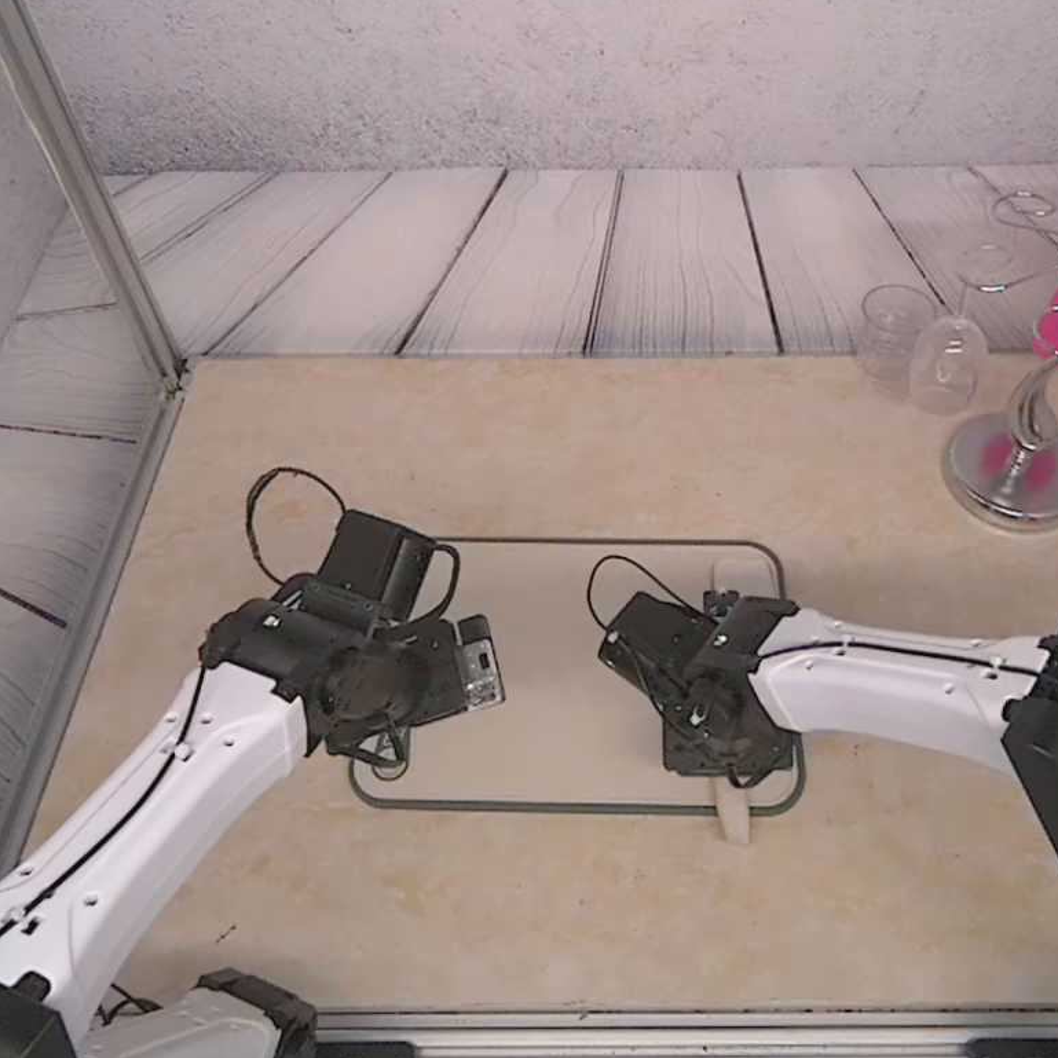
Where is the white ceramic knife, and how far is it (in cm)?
(735, 806), 86.6 cm
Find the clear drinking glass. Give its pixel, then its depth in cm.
(888, 314), 121.9 cm
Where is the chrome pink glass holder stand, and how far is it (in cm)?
(1000, 472), 111.8 cm
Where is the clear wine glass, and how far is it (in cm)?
(947, 358), 103.7 cm
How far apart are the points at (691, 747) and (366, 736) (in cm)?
25.3
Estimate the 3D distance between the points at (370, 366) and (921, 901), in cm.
81.5
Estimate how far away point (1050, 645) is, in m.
0.529
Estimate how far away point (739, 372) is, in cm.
123.9
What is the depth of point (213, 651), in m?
0.564
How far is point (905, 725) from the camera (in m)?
0.573
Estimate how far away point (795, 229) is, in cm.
114.0
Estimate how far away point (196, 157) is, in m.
1.069
